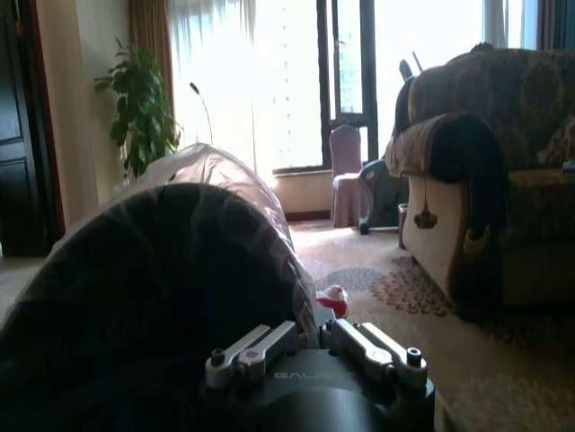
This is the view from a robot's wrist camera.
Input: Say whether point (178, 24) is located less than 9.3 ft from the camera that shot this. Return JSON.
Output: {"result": false}
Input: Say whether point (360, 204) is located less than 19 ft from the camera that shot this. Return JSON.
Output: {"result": true}
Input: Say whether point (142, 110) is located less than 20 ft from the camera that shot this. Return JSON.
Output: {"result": true}
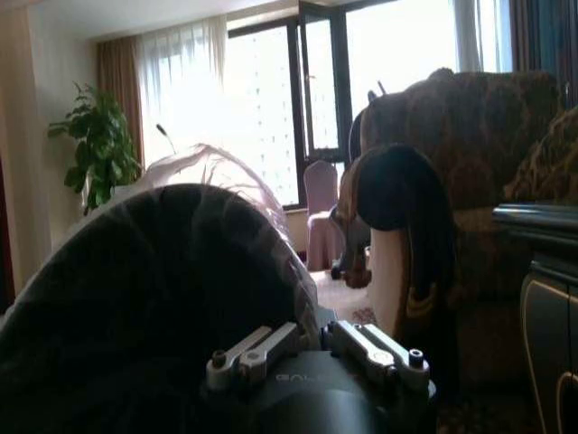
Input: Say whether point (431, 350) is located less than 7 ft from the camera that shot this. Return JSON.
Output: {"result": true}
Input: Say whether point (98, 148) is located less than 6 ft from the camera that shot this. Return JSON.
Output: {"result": false}
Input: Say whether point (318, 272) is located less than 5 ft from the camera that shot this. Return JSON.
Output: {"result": false}
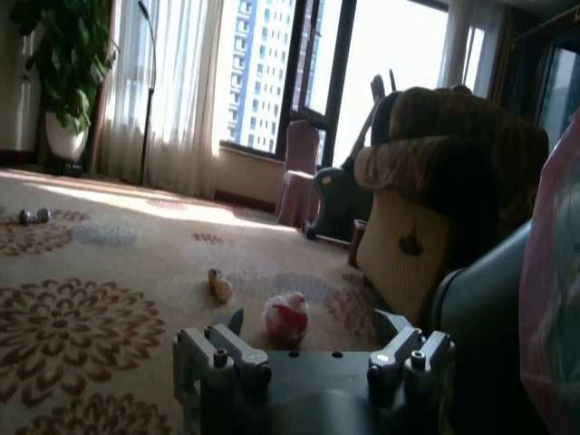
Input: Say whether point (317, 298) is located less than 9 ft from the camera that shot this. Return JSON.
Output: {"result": true}
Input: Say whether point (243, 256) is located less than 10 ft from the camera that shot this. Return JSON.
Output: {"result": true}
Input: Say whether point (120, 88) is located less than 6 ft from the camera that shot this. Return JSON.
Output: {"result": false}
